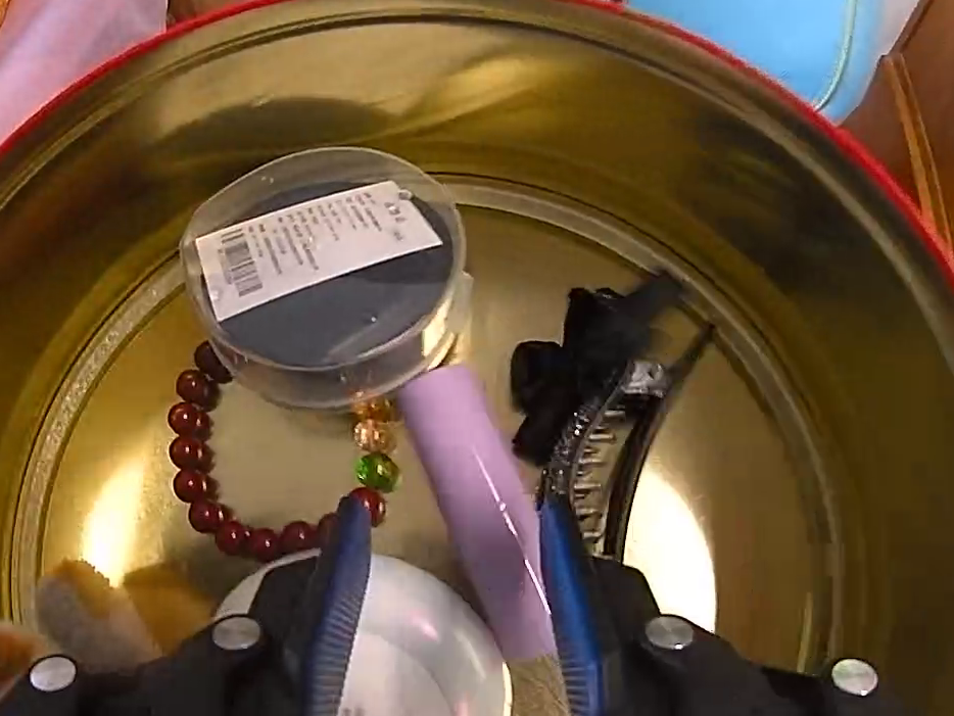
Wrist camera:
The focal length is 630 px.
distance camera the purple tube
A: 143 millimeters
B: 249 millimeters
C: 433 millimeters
A

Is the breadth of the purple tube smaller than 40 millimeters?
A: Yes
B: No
A

